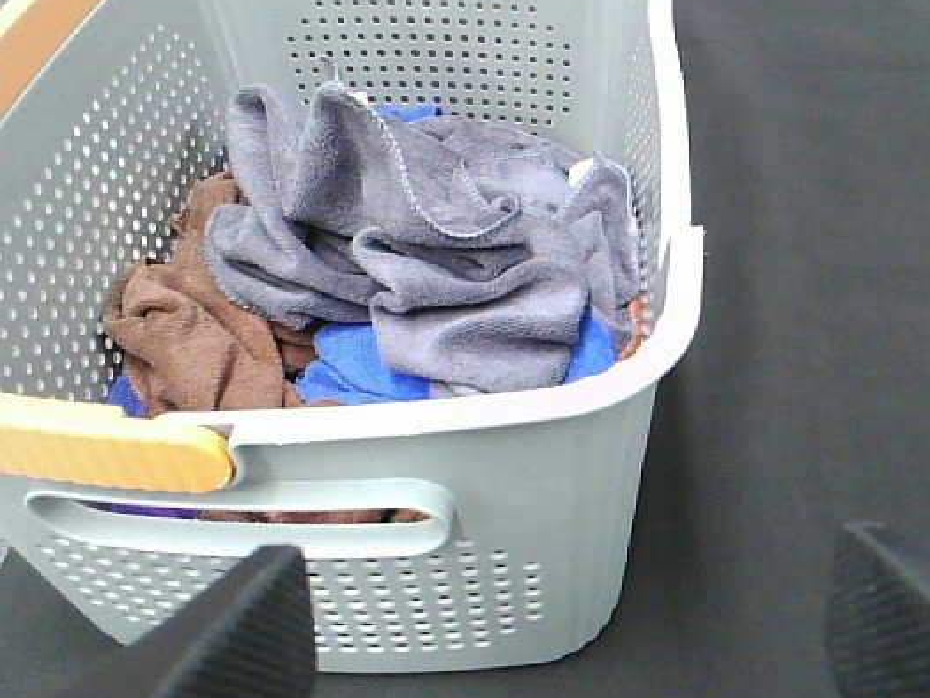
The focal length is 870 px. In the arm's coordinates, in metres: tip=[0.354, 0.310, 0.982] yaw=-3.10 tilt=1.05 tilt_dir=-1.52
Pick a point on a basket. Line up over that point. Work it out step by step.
Basket: pixel (532, 495)
Where the gripper would land: below the picture
Offset right in the picture ≈ -0.008 m
Offset up in the picture ≈ 0.081 m
Picture right, in the arm's axes = (cos(yaw), sin(yaw)) = (cos(-3.10), sin(-3.10)) = (-0.999, -0.042)
Picture up, in the arm's axes = (-sin(yaw), cos(yaw)) = (0.042, -0.999)
Move = offset right * picture right + offset up * picture up = -0.008 * (-0.999, -0.042) + 0.081 * (0.042, -0.999) = (0.011, -0.081) m
New position = tip + move = (0.354, 0.310) + (0.011, -0.081) = (0.365, 0.229) m
Length of the move = sqrt(0.011^2 + (-0.081)^2) = 0.082 m
Lined up before the move (within 0.02 m)? 0.082 >= 0.02, so no
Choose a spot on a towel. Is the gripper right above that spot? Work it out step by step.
Towel: pixel (443, 247)
Where the gripper would land: below the picture
Offset right in the picture ≈ -0.050 m
Offset up in the picture ≈ 0.234 m
Picture right, in the arm's axes = (cos(yaw), sin(yaw)) = (cos(-3.10), sin(-3.10)) = (-0.999, -0.042)
Picture up, in the arm's axes = (-sin(yaw), cos(yaw)) = (0.042, -0.999)
Move = offset right * picture right + offset up * picture up = -0.050 * (-0.999, -0.042) + 0.234 * (0.042, -0.999) = (0.060, -0.232) m
New position = tip + move = (0.354, 0.310) + (0.060, -0.232) = (0.414, 0.078) m
Length of the move = sqrt(0.060^2 + (-0.232)^2) = 0.240 m
Lined up (within 0.02 m)? 0.240 >= 0.02, so no
